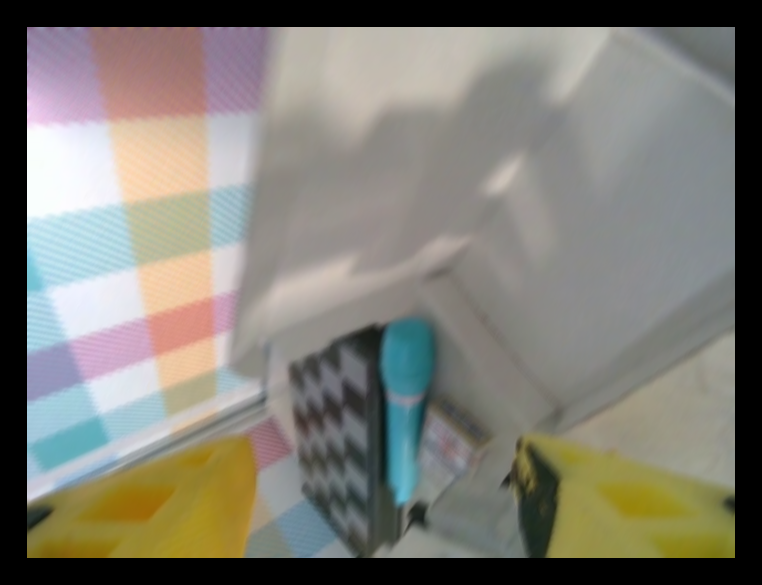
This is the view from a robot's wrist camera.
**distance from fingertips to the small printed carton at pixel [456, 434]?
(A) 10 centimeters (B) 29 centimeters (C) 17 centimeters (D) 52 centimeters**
B

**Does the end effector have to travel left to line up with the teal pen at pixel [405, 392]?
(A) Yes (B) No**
B

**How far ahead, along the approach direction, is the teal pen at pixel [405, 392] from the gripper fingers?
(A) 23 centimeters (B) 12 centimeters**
A

